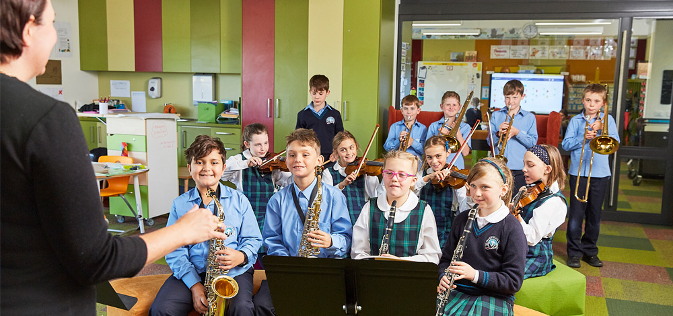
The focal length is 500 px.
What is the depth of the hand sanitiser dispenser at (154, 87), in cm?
694.1
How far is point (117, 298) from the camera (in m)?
1.749
